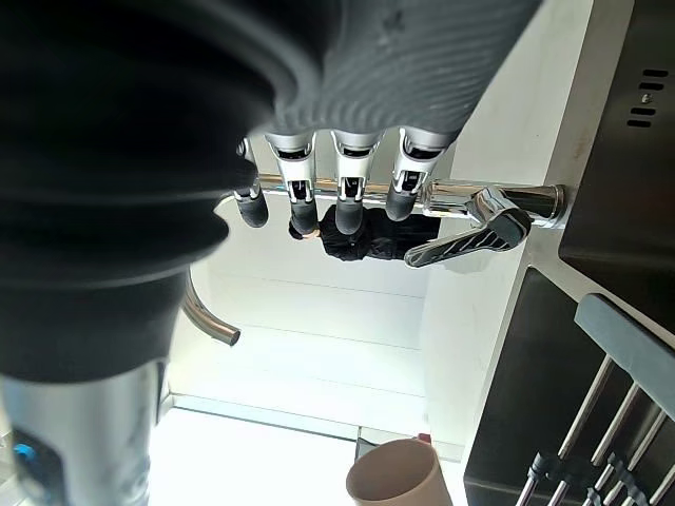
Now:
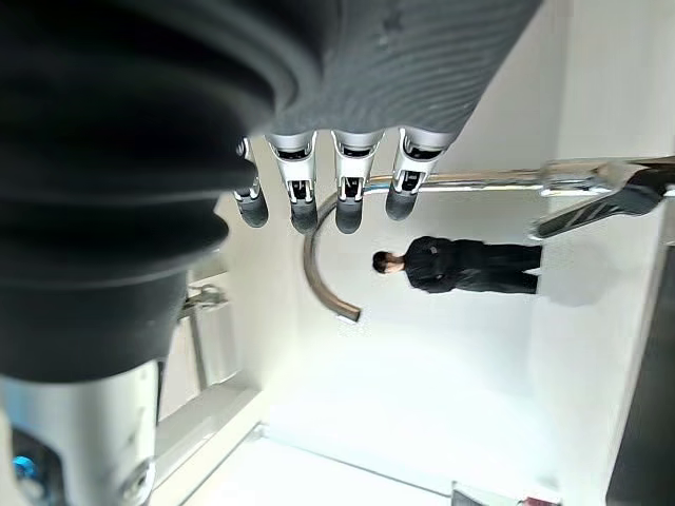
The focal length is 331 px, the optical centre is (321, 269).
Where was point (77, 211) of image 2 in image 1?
on the gripper
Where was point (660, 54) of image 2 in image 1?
[547, 67]
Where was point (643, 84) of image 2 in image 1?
[529, 95]
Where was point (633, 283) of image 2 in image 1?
[499, 288]
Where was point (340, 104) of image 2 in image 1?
on the gripper
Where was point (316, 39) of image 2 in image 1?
on the gripper
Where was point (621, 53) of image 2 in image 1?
[515, 53]
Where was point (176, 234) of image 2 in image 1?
on the gripper
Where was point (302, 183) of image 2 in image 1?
on the gripper
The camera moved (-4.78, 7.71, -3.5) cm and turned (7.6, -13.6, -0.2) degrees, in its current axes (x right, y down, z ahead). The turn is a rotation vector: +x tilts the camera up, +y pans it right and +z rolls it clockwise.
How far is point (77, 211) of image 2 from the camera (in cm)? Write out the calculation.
Same point in image 1: it moves with the camera, so can't triangulate
Depth by eye ≈ 5.0 cm
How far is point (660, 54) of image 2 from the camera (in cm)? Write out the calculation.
Same point in image 1: (547, 67)
Lens distortion: too large to triangulate
Depth by eye ≈ 46.2 cm
